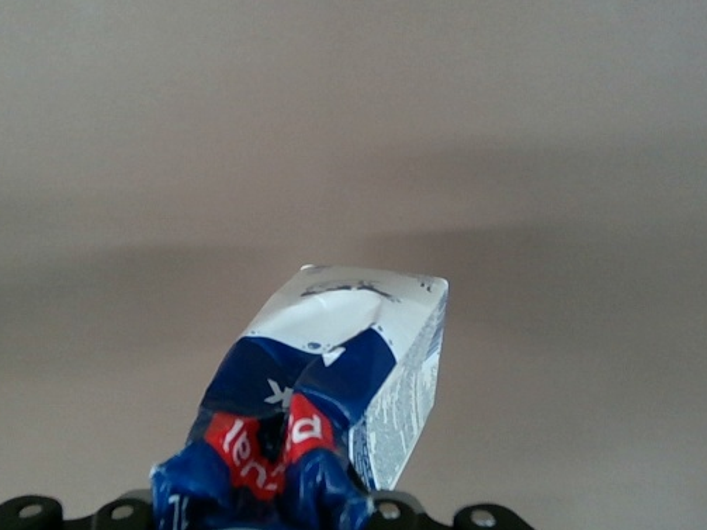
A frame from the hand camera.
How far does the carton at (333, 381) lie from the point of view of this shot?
0.151 m.

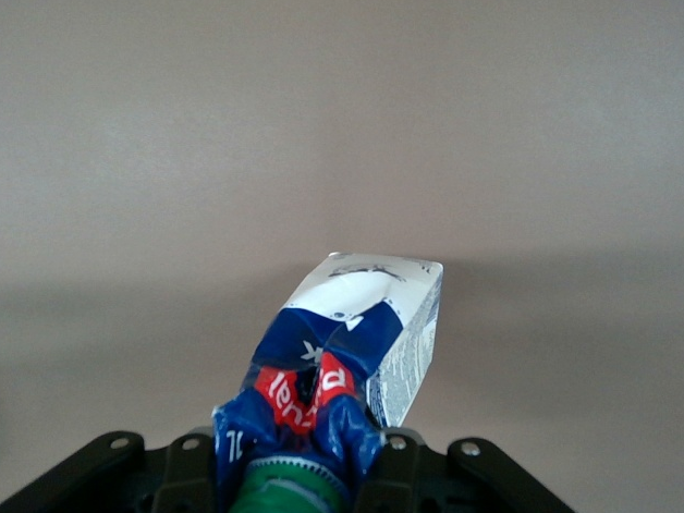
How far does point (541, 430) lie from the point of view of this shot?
0.348 m.

